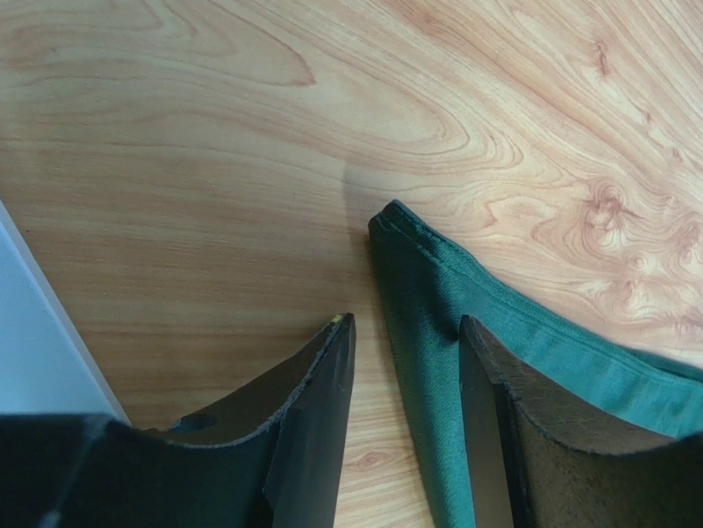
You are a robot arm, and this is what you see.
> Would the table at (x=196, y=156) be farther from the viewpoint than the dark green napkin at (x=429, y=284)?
no
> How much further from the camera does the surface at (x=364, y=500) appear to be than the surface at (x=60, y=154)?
69 mm
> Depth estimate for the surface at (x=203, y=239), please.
125 mm
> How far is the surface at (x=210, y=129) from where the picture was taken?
121 mm
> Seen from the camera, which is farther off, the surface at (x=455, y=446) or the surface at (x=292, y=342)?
the surface at (x=455, y=446)
